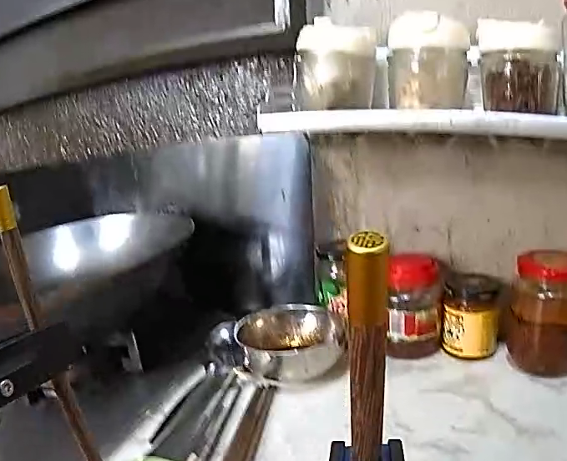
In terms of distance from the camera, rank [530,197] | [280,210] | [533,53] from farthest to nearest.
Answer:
[280,210]
[530,197]
[533,53]

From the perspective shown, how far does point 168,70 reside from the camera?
2.299ft

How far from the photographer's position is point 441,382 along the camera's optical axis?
1.751 feet

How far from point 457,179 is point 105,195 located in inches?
20.78

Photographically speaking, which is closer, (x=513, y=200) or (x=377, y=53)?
(x=377, y=53)

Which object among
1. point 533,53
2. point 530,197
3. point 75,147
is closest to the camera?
point 533,53

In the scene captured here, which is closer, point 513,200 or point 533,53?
point 533,53

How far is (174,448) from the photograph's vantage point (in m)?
0.459

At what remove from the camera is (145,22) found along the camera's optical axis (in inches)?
25.80

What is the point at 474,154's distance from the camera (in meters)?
0.574

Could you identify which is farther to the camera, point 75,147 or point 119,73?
point 75,147

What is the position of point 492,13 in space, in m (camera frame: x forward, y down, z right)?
(0.527, -0.262, 0.226)

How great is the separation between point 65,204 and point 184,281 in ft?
0.873

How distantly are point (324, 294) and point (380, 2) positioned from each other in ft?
1.196

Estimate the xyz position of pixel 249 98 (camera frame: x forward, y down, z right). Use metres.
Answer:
(0.665, -0.175, -0.048)

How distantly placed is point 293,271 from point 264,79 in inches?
10.21

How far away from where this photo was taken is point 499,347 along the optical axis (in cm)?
59.3

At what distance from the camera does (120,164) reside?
76.9 centimetres

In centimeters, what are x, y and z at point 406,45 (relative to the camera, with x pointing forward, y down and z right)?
(48.0, -18.7, 11.4)

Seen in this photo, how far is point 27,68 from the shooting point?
753 mm

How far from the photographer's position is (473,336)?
1.848 feet

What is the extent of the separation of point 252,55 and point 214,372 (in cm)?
40.0

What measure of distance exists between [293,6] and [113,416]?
1.655ft
